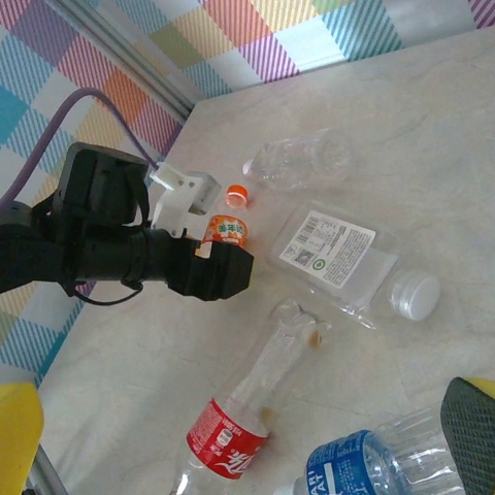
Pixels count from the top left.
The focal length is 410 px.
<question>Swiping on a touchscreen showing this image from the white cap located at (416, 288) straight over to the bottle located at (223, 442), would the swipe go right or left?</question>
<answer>Left.</answer>
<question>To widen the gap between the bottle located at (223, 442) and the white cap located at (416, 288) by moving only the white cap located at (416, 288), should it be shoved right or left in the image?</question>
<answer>Right.</answer>
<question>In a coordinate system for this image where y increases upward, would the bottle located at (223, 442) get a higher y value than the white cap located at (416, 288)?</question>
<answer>No.</answer>
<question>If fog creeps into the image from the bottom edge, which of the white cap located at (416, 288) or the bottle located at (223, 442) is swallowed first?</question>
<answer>The bottle.</answer>
